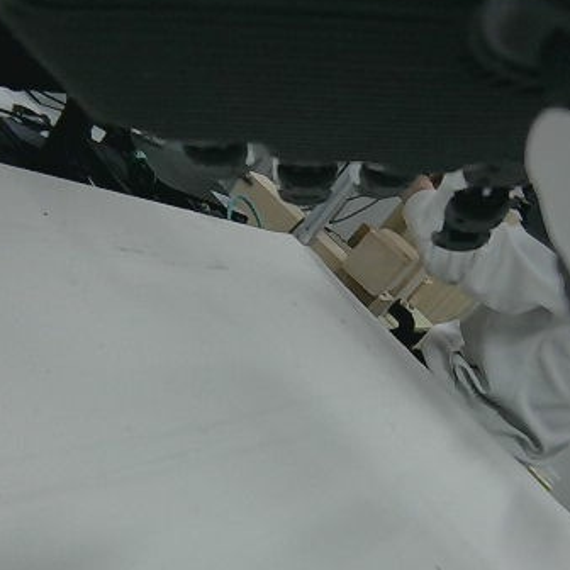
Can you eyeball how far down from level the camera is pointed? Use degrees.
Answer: 15
